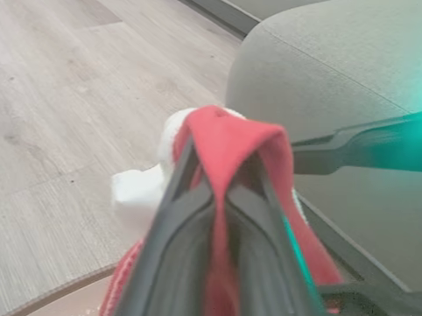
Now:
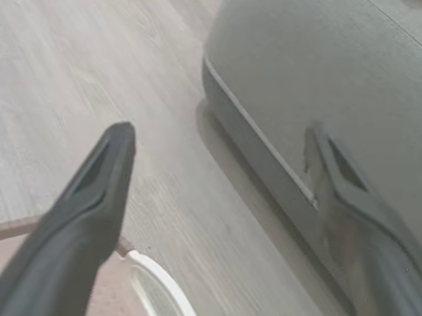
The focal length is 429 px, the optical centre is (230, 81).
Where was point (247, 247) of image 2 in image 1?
hidden
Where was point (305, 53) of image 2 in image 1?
[284, 108]
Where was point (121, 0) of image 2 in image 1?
[164, 97]
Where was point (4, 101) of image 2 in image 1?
[90, 198]
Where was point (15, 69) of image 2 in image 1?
[94, 172]
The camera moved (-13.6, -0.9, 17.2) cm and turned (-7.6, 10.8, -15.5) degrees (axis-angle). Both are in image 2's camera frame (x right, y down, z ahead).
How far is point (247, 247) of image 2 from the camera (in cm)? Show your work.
In image 1: hidden, so can't triangulate
Estimated depth ~ 59.4 cm
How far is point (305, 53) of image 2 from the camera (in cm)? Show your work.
In image 1: (284, 108)
Lens distortion: small
With the camera's turn undone = (284, 108) rotated by (7.6, -10.8, 15.5) degrees = (202, 54)
Parallax in x = 202 - 305 = -103 px
Pixels from centre = 202 - 230 = -28 px
Depth = (focal length * move right - pixels from centre * move ahead) / parallax = (429 * (-13.6) - (-28) * 17.2) / (-103) = (-5834.4 - (-481.6)) / (-103) = -5352.8 / (-103) = 52.0 cm
